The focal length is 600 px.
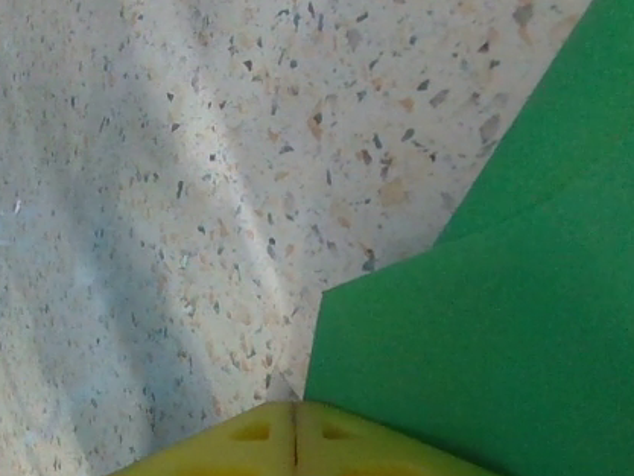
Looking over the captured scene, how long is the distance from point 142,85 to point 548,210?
0.112 m

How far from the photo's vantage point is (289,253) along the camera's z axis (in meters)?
0.106

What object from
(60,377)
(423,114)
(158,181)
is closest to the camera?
(423,114)

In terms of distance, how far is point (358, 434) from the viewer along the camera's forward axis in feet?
0.263

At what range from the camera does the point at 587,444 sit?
0.066 metres

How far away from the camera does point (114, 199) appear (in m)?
0.162

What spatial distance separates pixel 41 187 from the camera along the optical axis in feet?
0.683

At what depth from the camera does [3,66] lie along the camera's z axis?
24.0 centimetres

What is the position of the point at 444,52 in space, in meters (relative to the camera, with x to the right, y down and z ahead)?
(0.017, -0.025, 0.080)

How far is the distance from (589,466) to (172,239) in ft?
0.324

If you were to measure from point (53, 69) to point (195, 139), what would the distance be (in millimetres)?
97

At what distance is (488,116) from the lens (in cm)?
7.6

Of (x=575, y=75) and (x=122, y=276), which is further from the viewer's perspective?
(x=122, y=276)

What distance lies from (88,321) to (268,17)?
114 mm

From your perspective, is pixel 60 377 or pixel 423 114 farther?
pixel 60 377

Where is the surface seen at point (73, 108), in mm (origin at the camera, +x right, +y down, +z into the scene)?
(-76, -41, 182)

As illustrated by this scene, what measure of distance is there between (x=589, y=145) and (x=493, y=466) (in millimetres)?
39

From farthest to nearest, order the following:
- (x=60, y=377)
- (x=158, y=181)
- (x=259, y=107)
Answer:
1. (x=60, y=377)
2. (x=158, y=181)
3. (x=259, y=107)

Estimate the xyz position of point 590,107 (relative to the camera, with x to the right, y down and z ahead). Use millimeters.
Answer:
(29, -14, 63)

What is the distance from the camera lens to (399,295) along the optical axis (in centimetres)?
8.2

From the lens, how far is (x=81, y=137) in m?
0.178

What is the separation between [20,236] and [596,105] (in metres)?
0.222

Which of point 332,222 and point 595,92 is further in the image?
point 332,222
